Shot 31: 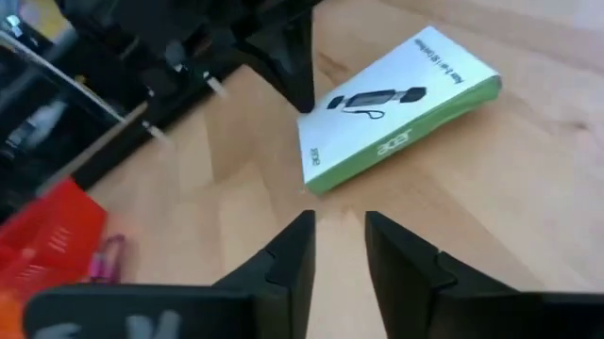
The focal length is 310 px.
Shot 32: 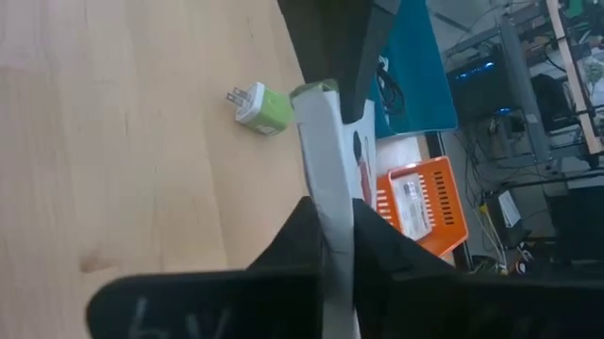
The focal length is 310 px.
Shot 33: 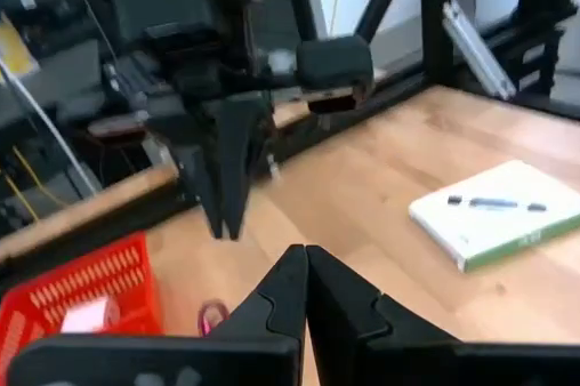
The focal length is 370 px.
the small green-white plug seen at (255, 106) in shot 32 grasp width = 39 mm
